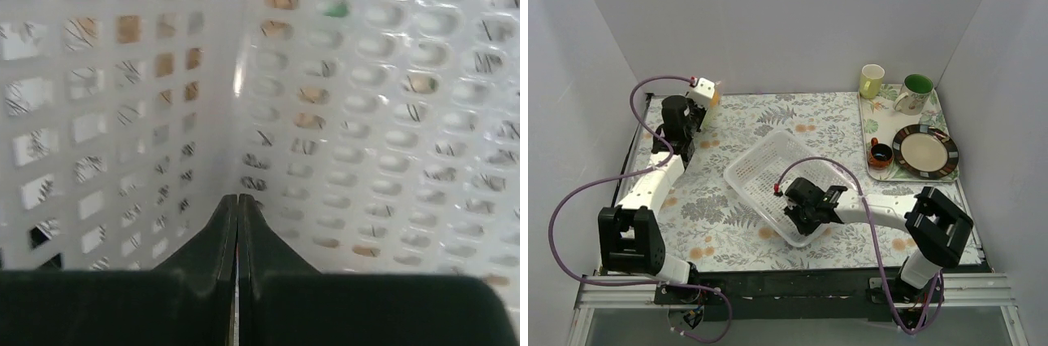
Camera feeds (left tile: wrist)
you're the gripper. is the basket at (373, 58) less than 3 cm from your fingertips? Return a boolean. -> False
